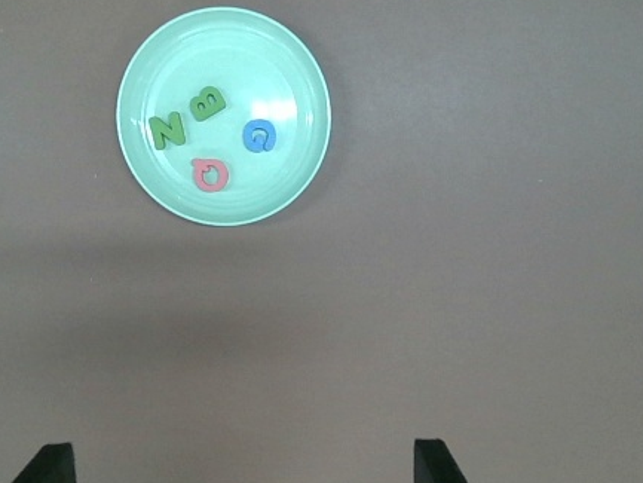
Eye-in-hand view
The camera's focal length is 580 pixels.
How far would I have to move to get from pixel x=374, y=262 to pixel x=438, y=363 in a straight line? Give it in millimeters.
123
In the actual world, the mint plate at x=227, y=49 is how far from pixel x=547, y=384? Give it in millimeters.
457
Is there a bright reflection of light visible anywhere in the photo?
Yes, a bright glare is visible on the right side of the round dish.
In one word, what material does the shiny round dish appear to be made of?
Plastic
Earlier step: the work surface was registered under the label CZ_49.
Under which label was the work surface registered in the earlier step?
The label CZ_49.
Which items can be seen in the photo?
The photo shows a mint green plate, four coloured letter pieces, and two dark gripper fingers on a grey surface.
